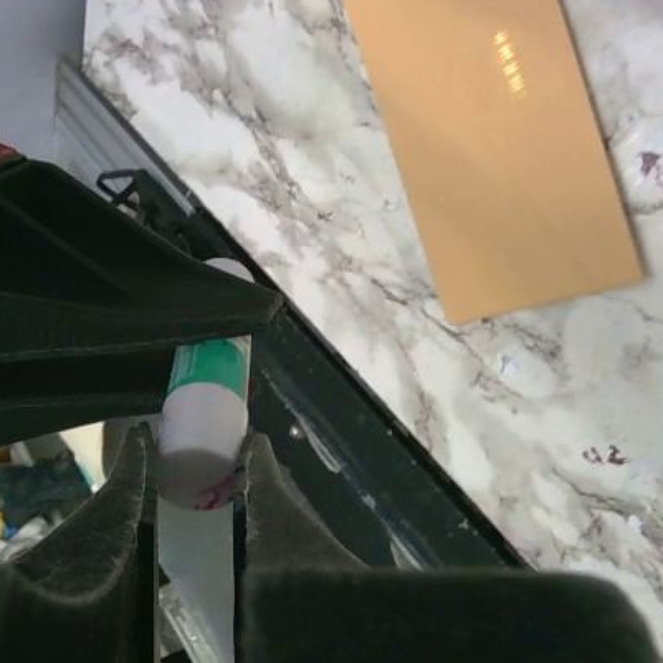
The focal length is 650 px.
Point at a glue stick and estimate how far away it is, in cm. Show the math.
Pixel: (205, 405)
Edges: (161, 421), (247, 425)
Size in pixels = sqrt((247 - 161)**2 + (425 - 421)**2) = 86 px
True size ~ 1.9 cm
Depth = focal length * true size / size in pixels = 650 * 1.9 / 86 = 14.4 cm
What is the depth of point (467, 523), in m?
0.402
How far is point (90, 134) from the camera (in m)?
0.684
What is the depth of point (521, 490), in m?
0.359
